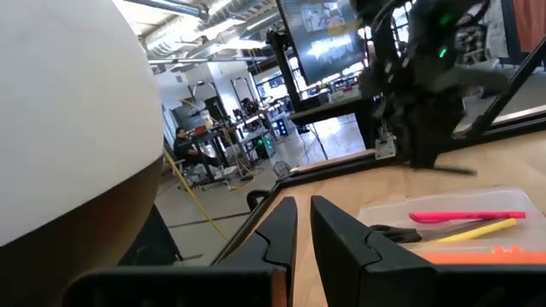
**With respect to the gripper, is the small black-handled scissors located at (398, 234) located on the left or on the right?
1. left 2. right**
2

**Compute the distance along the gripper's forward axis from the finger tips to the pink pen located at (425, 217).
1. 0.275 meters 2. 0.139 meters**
1

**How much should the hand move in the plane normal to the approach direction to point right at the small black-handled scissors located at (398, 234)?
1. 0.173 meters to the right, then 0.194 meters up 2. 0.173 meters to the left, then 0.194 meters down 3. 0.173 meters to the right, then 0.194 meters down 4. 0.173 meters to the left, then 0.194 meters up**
3

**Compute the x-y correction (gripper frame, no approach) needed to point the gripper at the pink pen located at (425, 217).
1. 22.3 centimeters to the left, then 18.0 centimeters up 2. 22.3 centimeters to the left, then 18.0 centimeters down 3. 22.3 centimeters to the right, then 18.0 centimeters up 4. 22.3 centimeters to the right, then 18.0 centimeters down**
4

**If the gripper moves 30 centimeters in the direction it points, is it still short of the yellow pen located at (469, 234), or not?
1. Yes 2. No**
2

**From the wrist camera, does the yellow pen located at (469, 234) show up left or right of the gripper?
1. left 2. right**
2

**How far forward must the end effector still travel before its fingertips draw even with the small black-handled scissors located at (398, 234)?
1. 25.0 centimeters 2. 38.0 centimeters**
1

